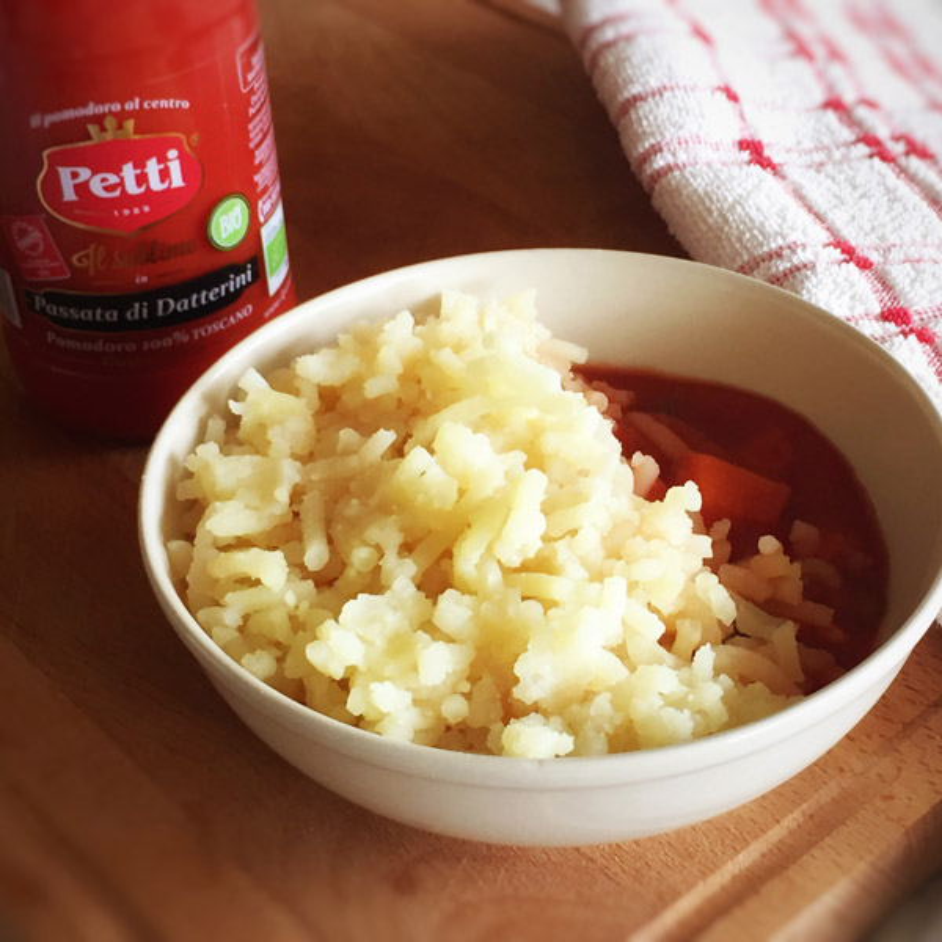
<question>Check which is bigger: the red jar label at column 118, row 179 or the mashed potato.</question>
<answer>The mashed potato</answer>
<question>How far is the red jar label at column 118, row 179 to the mashed potato at column 465, row 548? Use cm.</question>
<answer>11.8 cm</answer>
